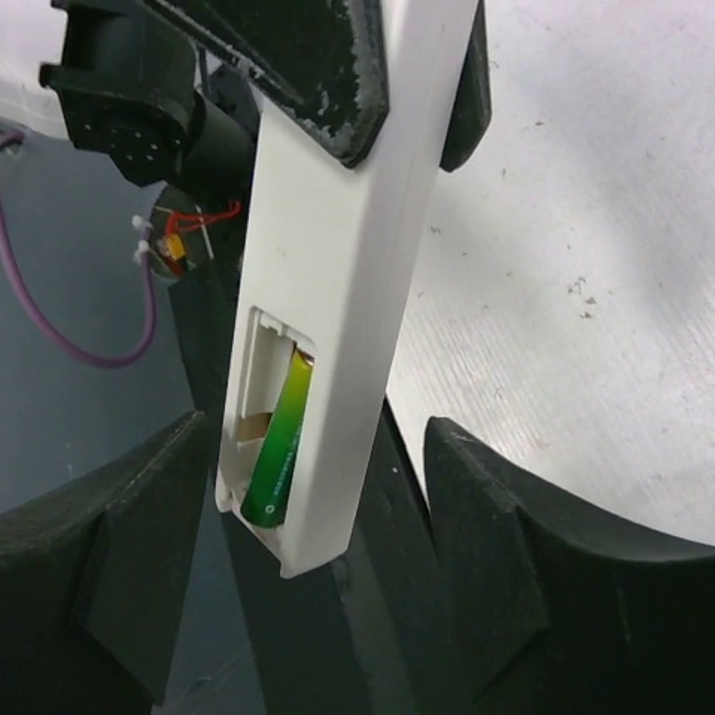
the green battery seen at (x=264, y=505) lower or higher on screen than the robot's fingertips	lower
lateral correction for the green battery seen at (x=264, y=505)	left: 0.011 m
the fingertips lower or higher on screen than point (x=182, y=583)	higher
